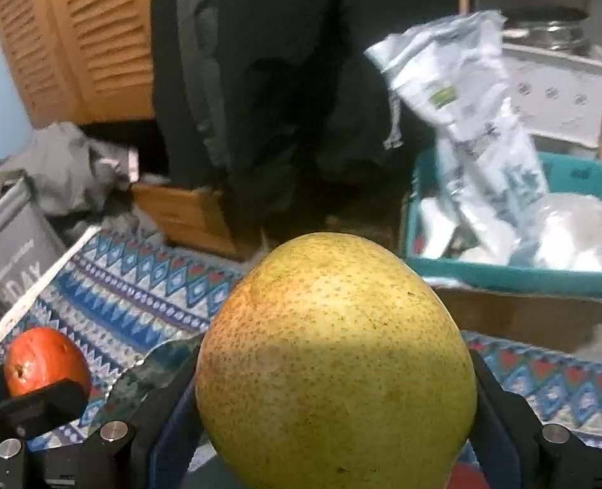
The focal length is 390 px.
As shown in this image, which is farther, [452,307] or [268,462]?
[452,307]

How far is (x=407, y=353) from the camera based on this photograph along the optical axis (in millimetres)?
75

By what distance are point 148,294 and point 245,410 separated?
1.512ft

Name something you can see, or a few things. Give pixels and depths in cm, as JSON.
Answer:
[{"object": "pear", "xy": [334, 388], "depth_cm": 7.1}]

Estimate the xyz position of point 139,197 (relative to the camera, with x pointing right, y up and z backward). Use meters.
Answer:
(-0.453, 0.131, -1.022)

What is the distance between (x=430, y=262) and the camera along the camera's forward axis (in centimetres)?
47.2

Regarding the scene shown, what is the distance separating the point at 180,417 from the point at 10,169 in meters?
0.980

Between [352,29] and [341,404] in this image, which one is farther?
[352,29]

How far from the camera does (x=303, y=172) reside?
659 millimetres

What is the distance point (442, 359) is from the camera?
78 millimetres

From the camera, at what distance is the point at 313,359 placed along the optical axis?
0.075 metres

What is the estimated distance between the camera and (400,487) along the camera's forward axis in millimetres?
68

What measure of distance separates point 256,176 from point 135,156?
0.599 meters

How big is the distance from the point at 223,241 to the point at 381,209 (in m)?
0.400

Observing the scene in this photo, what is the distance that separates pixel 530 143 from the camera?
537 mm

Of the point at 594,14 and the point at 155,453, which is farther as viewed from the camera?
the point at 594,14

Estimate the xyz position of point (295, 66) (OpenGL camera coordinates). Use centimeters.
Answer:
(-1.1, 24.4, -49.9)

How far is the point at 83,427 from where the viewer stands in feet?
1.203
